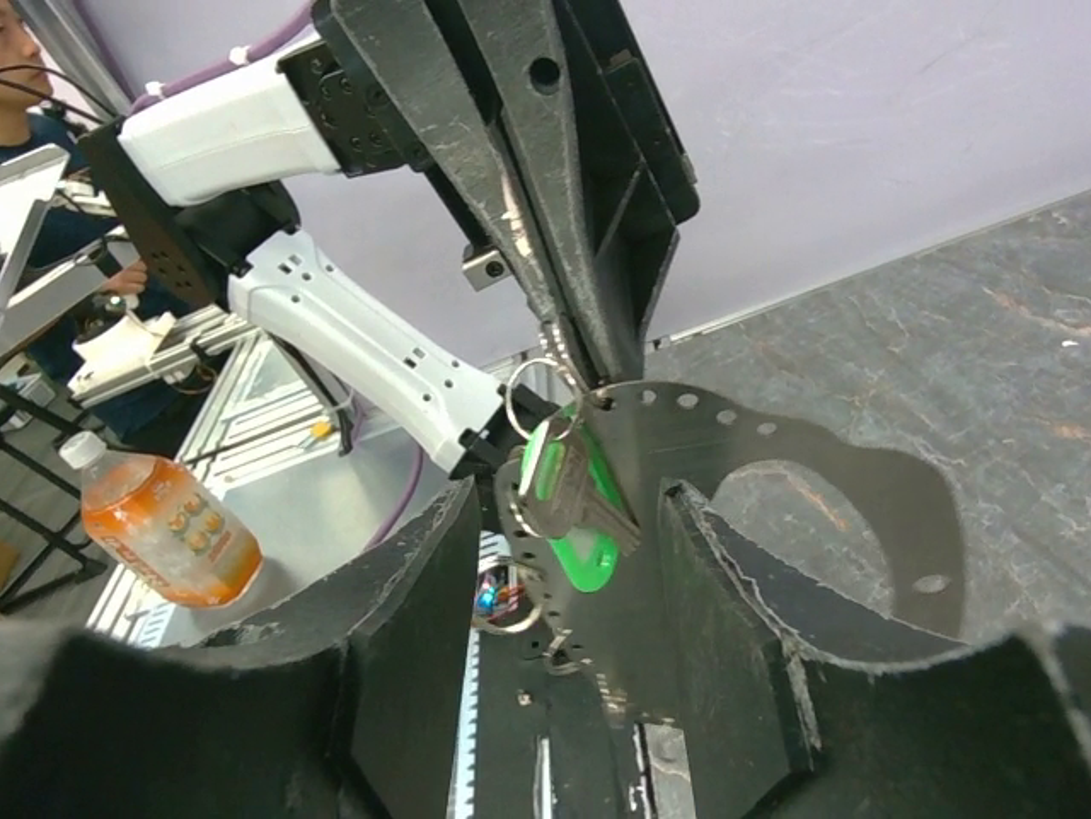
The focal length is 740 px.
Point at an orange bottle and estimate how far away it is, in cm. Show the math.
Pixel: (155, 519)
Edge pixels: (64, 444), (244, 589)
Span in the image = sqrt((244 - 64)**2 + (589 - 444)**2) = 231 px
Physical span ~ 20.2 cm
Depth = focal length * physical span / span in the image = 740 * 20.2 / 231 = 64.7 cm
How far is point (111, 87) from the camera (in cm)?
63.2
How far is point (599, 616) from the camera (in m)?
0.172
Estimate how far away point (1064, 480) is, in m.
0.483
